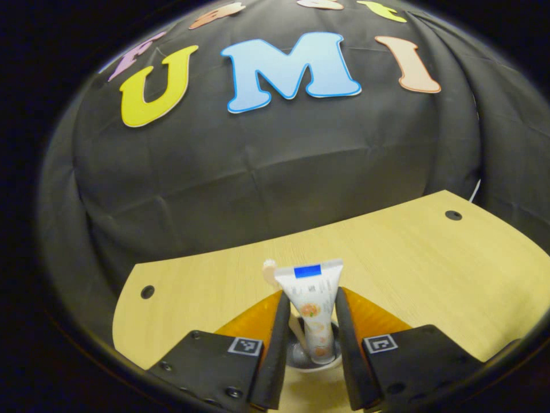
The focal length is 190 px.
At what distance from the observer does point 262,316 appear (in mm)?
100

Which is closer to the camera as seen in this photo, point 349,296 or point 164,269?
point 349,296

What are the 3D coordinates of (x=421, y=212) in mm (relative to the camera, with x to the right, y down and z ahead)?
(417, 18, 401)

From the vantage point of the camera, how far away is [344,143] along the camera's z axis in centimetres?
46.6

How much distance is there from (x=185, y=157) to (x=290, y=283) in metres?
0.512

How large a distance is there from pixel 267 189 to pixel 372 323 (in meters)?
0.469

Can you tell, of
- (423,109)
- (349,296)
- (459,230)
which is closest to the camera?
(349,296)

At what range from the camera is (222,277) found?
1.301 ft

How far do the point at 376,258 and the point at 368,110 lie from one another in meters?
0.465

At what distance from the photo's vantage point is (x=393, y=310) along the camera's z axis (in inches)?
7.41

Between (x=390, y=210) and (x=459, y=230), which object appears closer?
(x=459, y=230)

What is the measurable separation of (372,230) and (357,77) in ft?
1.689

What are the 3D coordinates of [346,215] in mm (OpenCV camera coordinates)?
(228, 34, 551)

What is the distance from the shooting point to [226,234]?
1.862ft

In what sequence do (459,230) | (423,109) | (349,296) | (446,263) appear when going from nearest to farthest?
1. (349,296)
2. (446,263)
3. (459,230)
4. (423,109)

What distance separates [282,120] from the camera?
17.55 inches

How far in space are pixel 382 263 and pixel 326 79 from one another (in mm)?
556

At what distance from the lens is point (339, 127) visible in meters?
0.448

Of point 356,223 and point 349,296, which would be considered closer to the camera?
point 349,296

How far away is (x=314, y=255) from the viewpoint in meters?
0.384

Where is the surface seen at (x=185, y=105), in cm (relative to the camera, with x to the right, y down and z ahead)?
(-28.7, -33.7, 42.2)

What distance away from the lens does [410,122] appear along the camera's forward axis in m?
0.423

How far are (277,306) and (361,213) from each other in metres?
0.522
